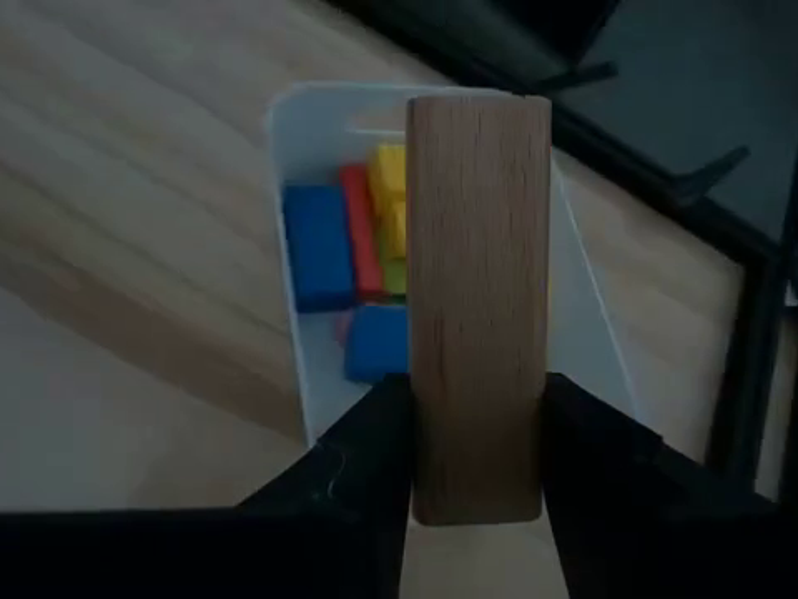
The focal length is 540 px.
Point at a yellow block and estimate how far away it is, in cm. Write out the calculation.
Location: (388, 158)
Edges: (386, 145), (386, 212)
Span in pixels = 212 - 145 = 67 px
True span: about 3.7 cm
Distance = focal length * true span / span in pixels = 540 * 3.7 / 67 = 29.8 cm
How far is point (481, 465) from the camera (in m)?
0.10
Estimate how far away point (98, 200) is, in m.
0.29
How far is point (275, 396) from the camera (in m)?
0.28
